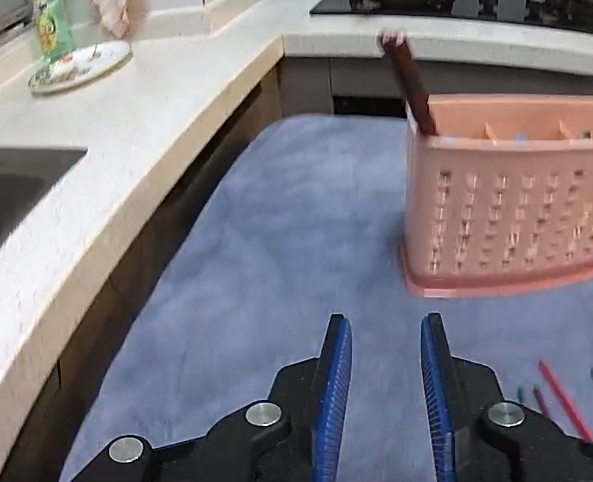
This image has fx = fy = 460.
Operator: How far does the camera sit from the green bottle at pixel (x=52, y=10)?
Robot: About 76.0 centimeters
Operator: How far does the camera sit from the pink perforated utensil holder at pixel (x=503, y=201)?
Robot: About 28.4 centimeters
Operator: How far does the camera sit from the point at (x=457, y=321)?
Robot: About 33.5 centimeters
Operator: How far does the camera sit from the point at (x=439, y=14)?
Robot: About 72.8 centimeters
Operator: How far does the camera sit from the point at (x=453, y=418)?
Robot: About 7.5 centimeters
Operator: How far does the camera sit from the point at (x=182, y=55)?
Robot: About 69.6 centimeters
